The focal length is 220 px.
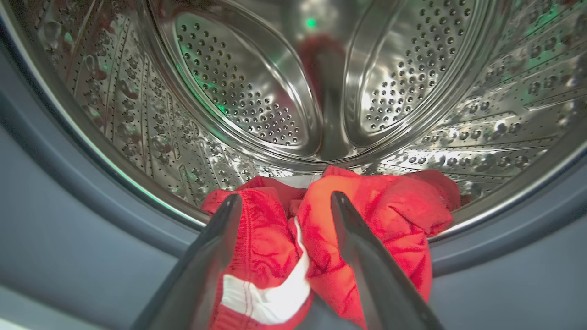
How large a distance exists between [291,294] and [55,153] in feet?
0.504

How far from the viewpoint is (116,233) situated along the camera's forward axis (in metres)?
0.122

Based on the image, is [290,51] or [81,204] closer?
[81,204]

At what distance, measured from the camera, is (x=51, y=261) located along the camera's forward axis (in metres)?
0.093

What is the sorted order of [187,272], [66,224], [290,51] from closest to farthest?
[187,272], [66,224], [290,51]

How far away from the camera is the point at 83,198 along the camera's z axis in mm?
121

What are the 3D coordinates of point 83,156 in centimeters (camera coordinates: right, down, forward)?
(-12.9, -1.2, 13.2)

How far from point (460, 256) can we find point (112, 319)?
0.563ft

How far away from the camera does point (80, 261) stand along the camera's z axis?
0.333 feet

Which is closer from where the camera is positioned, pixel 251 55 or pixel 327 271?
pixel 327 271

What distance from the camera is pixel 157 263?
0.122 meters

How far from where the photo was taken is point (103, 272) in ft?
0.344

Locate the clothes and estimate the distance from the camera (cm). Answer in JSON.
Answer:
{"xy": [389, 206], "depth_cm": 11.5}

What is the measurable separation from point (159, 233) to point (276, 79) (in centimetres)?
30.4

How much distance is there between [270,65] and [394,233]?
0.330m

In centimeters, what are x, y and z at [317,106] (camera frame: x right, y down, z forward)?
(3.9, -11.8, 37.9)

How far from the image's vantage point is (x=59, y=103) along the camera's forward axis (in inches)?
5.08

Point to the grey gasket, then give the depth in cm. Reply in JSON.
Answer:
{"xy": [69, 229], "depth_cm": 10.6}

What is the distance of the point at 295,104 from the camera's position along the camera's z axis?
38.3 centimetres
